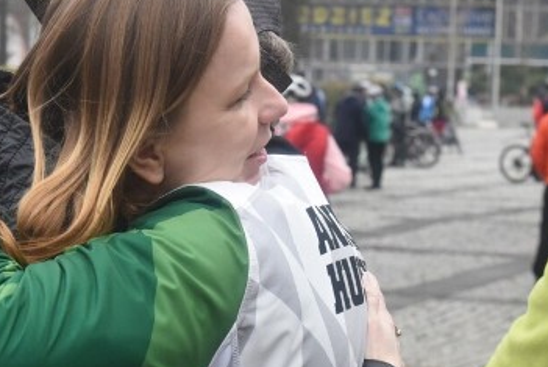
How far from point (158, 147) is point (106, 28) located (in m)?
0.14

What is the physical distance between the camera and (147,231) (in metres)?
1.76

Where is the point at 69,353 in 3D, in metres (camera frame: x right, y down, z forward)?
(-0.20, 0.17, 1.68)

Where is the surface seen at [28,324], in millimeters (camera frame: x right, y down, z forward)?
(-243, 139, 1684)

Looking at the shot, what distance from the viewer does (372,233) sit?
67.4 ft

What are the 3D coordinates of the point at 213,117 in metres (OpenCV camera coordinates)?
(-0.07, -0.07, 1.87)

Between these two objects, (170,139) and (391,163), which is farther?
(391,163)

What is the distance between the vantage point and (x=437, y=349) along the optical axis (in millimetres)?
11651

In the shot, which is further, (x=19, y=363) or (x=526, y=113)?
(x=526, y=113)

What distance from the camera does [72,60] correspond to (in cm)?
186

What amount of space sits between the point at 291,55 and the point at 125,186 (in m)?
0.35

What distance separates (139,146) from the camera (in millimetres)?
1840

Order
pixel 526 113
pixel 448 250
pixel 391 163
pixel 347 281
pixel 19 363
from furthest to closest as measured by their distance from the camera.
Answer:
pixel 526 113, pixel 391 163, pixel 448 250, pixel 347 281, pixel 19 363

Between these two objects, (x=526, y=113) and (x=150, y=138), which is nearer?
(x=150, y=138)

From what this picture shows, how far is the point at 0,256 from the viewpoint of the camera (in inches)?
69.5

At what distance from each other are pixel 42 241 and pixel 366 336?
0.44m

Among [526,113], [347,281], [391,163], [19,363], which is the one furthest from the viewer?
[526,113]

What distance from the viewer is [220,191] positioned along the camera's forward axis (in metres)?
1.86

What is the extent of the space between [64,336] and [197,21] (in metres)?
0.39

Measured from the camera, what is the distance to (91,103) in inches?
72.7

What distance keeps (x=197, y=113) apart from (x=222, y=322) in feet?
0.81

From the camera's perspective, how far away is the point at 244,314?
5.94 ft

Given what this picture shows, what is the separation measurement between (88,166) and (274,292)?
241mm
